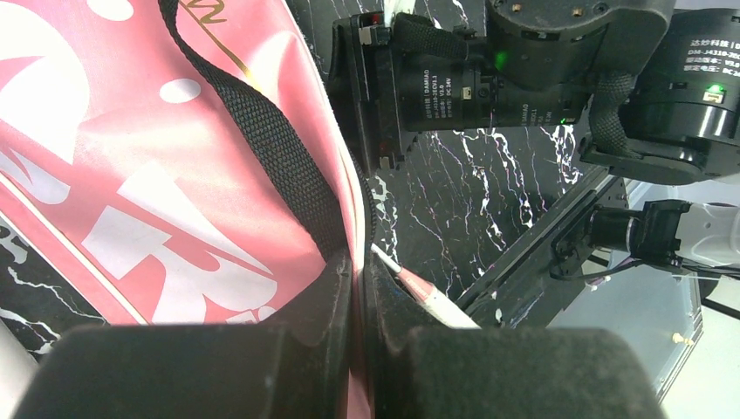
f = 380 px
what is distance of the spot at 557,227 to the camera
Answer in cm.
53.8 centimetres
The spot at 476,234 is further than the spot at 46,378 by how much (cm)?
42.1 centimetres
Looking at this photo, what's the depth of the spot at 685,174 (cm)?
19.0 centimetres
